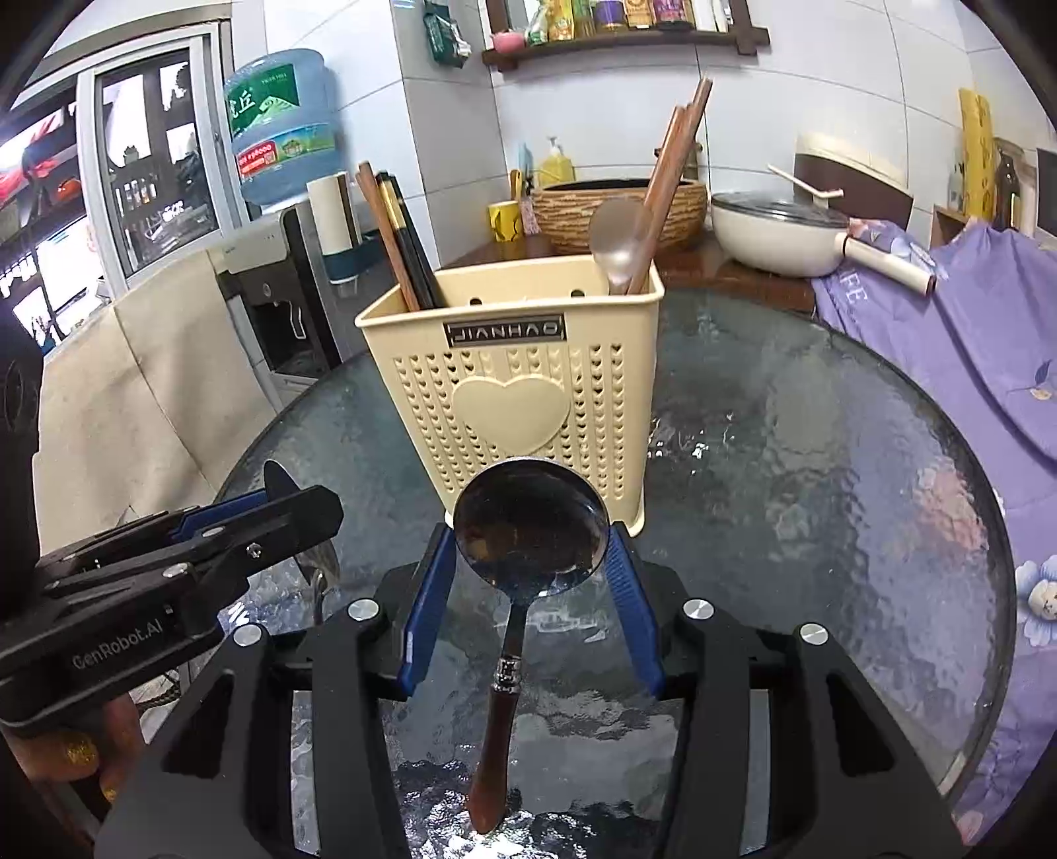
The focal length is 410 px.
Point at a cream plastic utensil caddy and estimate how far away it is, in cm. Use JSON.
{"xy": [534, 362], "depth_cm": 18.0}
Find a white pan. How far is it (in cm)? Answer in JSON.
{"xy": [794, 240], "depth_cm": 51.8}
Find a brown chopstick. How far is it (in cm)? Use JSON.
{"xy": [364, 174], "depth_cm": 19.7}
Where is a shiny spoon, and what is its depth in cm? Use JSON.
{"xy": [530, 520], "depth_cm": 11.8}
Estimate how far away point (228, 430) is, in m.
0.912
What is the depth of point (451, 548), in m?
0.114
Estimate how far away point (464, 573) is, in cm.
24.5
